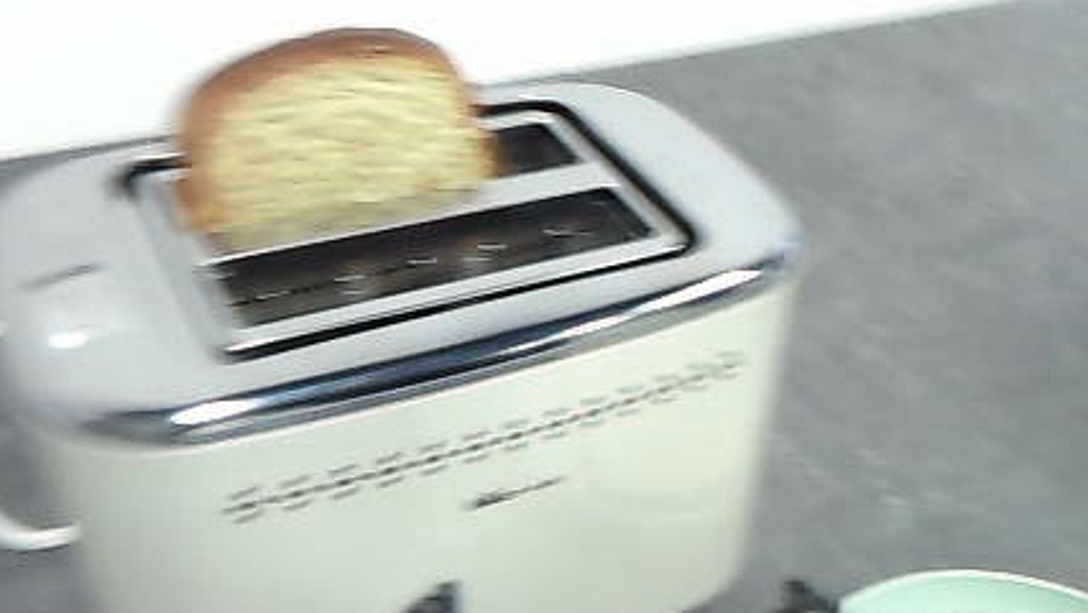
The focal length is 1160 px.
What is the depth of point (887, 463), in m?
0.580
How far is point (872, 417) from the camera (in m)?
0.606
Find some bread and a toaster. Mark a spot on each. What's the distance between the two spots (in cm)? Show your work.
Bread: pixel (330, 128), depth: about 37.9 cm
Toaster: pixel (501, 397), depth: about 34.2 cm
Gap in the image plane: about 10.6 cm
Depth gap = 37.9 - 34.2 = 3.7 cm
Total distance = sqrt(gap in the image plane^2 + depth gap^2) = sqrt(10.6^2 + 3.7^2) = 11.2 cm
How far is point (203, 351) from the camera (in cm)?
32.1
